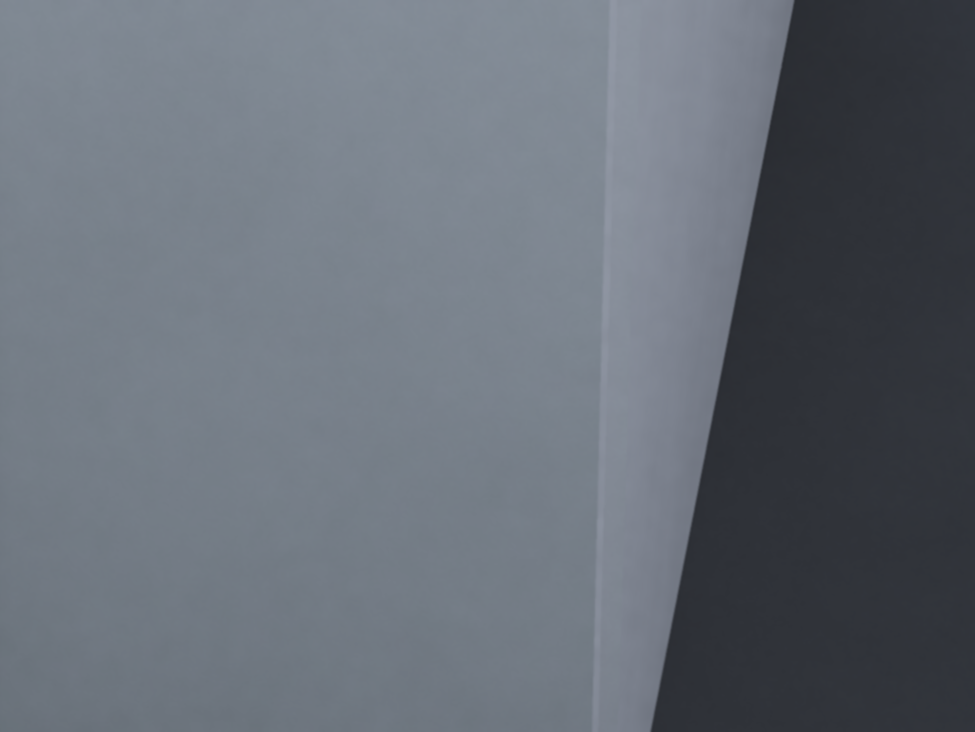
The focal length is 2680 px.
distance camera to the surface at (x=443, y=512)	44.3 cm
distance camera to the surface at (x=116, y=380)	43.9 cm
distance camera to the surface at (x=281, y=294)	42.2 cm
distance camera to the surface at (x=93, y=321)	43.3 cm
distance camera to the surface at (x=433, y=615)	45.8 cm
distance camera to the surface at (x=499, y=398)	42.6 cm
